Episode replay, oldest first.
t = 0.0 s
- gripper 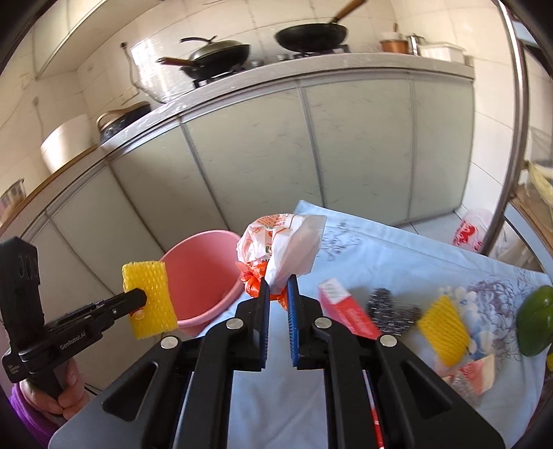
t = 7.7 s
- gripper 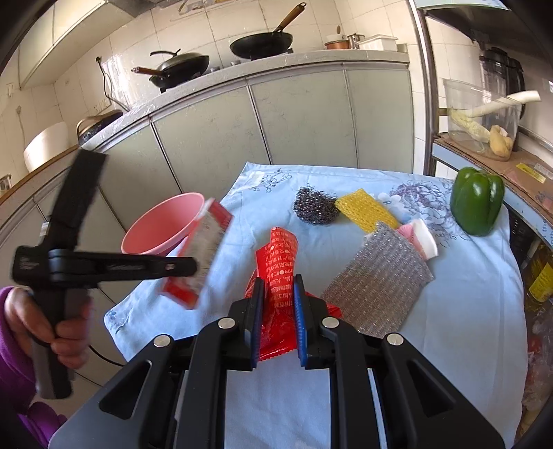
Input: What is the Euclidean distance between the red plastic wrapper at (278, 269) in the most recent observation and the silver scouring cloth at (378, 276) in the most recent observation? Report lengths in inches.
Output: 4.4 in
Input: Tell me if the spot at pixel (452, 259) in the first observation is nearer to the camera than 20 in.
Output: yep
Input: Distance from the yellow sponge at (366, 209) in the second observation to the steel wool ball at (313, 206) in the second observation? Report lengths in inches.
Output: 2.9 in
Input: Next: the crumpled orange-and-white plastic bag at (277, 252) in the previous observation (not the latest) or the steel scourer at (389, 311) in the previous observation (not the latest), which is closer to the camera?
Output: the crumpled orange-and-white plastic bag
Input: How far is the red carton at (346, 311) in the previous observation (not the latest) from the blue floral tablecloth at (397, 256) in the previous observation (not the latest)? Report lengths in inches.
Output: 5.2 in
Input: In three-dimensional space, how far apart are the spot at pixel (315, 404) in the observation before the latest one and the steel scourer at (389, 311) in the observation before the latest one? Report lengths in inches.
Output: 5.2 in
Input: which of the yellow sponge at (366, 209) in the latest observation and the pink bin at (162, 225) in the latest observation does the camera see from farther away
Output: the pink bin
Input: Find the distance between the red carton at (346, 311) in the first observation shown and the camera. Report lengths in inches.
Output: 8.3 in
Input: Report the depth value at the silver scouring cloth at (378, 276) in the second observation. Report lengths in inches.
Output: 7.0 in
